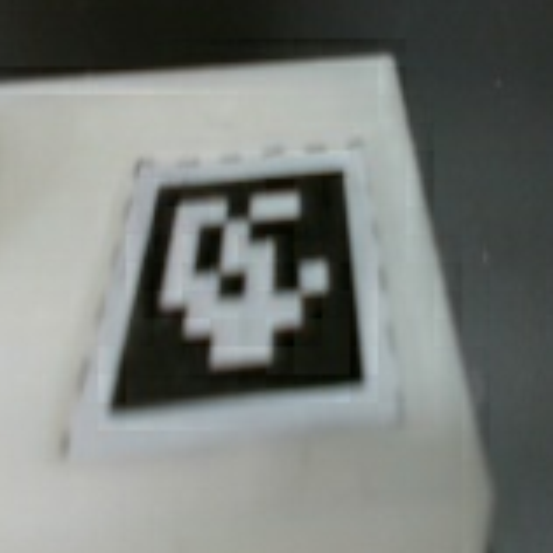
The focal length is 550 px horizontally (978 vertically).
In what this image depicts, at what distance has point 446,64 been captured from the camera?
131 mm

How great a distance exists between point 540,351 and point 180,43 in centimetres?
10.9

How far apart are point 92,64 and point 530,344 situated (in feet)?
0.401

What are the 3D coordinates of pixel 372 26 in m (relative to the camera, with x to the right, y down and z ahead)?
(0.023, -0.033, 0.129)

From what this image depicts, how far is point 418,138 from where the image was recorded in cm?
13.6

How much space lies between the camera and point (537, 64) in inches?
5.14

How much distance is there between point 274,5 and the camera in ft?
0.420

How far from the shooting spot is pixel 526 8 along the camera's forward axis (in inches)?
5.00

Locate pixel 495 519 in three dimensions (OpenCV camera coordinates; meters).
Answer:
(0.067, 0.042, 0.168)

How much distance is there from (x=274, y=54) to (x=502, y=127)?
0.058m

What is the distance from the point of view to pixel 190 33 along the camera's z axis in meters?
0.130

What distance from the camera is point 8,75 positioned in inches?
5.28

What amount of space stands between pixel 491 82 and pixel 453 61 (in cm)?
1.1

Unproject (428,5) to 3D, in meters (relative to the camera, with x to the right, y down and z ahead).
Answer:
(0.036, -0.036, 0.127)

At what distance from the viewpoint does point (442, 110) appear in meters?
0.134

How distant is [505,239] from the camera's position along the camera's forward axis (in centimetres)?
14.3

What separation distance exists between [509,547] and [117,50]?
140mm
